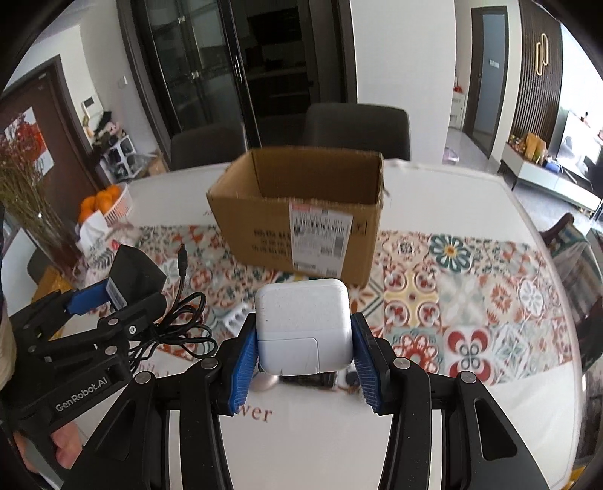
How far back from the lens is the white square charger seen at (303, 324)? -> The white square charger seen at (303, 324) sits about 3.9 inches away.
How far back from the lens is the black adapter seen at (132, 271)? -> The black adapter seen at (132, 271) sits about 5.1 inches away.
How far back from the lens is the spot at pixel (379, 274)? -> The spot at pixel (379, 274) sits about 14.6 inches away.
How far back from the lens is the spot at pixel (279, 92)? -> The spot at pixel (279, 92) sits about 105.9 inches away.
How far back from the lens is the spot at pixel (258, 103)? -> The spot at pixel (258, 103) sits about 112.0 inches away.
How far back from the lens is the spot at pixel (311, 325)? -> The spot at pixel (311, 325) sits about 3.9 inches away.
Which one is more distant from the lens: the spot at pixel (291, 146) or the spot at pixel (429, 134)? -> The spot at pixel (291, 146) lies farther out.
